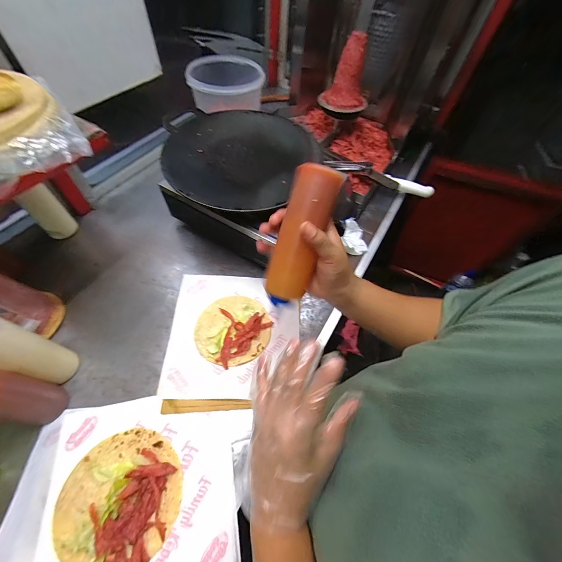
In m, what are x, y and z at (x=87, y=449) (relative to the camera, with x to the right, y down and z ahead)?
(-0.297, 0.259, 0.406)

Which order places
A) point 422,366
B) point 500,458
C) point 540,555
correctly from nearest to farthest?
point 540,555 < point 500,458 < point 422,366

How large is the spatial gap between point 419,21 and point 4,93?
2.989ft

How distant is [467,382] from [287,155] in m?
0.55

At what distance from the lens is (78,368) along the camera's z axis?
47.9cm

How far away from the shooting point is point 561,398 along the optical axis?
16.5cm

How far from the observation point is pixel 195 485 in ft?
1.29

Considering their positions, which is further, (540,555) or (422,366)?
(422,366)

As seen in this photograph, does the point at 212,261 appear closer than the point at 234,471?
No

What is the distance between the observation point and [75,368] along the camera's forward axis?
0.47 meters

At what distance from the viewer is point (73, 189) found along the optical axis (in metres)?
0.64

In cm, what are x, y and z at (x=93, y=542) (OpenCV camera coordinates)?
(-24.7, 34.4, 34.9)

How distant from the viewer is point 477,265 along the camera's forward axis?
1.39 m

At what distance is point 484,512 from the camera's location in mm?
158

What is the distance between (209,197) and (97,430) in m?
0.43

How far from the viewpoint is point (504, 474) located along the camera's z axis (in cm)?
16.3

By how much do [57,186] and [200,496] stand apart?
2.251ft

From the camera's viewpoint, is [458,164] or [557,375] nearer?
[557,375]

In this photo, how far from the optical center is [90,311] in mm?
541

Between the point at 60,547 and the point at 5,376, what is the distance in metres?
0.24

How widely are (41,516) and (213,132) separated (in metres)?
0.74

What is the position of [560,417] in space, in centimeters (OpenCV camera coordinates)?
(16.8, 8.2, 15.9)

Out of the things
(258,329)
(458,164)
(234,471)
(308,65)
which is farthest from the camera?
(458,164)
